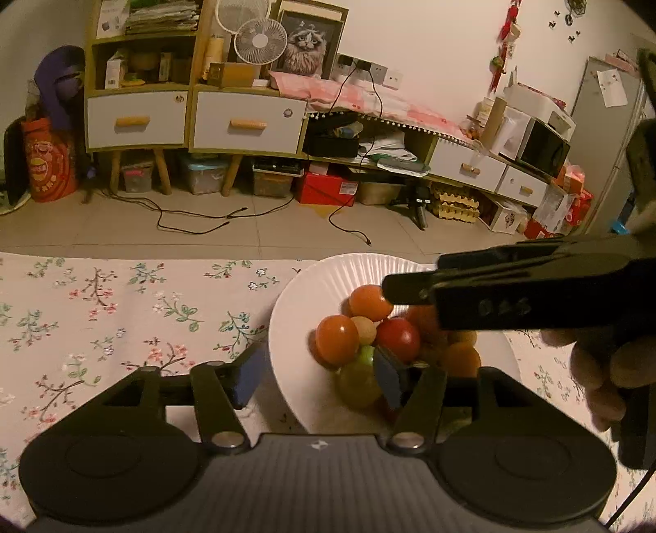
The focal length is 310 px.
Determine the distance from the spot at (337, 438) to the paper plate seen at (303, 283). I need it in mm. 184 mm.
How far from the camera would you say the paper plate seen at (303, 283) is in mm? 241 mm.
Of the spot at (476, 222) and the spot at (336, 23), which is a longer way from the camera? The spot at (476, 222).
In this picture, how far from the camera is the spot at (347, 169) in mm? 1122 mm.
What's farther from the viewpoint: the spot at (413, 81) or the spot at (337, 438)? The spot at (413, 81).
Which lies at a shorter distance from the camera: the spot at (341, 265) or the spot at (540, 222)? The spot at (341, 265).
